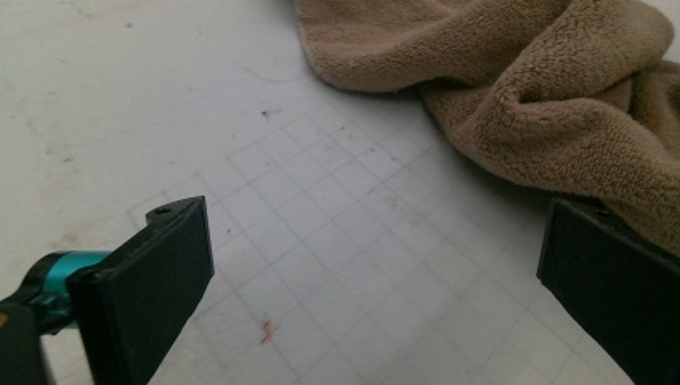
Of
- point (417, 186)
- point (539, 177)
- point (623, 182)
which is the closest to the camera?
point (623, 182)

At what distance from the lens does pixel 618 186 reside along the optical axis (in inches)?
5.60

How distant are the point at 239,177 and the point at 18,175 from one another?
0.12 m

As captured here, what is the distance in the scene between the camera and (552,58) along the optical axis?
0.16m

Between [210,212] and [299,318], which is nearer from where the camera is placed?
[299,318]

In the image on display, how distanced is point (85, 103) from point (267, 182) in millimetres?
135

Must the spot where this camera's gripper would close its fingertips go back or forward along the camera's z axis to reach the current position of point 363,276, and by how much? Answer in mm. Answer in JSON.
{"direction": "forward", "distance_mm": 54}

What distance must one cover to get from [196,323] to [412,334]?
0.309 feet

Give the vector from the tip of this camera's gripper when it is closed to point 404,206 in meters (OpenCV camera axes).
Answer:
(0.026, 0.000, 0.080)

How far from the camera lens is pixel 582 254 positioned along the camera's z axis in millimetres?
81

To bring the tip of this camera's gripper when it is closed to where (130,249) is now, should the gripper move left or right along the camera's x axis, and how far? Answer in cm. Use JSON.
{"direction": "left", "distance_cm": 5.0}

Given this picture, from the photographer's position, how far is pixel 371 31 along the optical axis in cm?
27.0

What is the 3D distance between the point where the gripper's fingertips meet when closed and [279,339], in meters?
0.07

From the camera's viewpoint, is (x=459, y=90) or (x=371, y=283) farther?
(x=459, y=90)

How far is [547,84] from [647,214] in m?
0.07

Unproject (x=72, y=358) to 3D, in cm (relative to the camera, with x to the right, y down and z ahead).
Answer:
(-10.6, 6.6, 13.7)

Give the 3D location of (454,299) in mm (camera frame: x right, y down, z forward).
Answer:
(54, 50, 164)

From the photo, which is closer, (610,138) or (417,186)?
(610,138)

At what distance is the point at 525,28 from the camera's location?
18.3 centimetres

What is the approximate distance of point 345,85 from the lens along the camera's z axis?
242mm

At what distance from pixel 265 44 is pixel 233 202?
0.15 meters

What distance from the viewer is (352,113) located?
0.23 meters

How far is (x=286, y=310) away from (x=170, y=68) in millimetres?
196

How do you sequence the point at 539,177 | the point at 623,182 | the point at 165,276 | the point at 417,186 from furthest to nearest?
the point at 417,186, the point at 539,177, the point at 623,182, the point at 165,276

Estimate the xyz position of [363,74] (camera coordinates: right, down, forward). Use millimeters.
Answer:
(15, -78, 231)

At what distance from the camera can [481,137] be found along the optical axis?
0.18m

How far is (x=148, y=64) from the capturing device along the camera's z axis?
249 mm
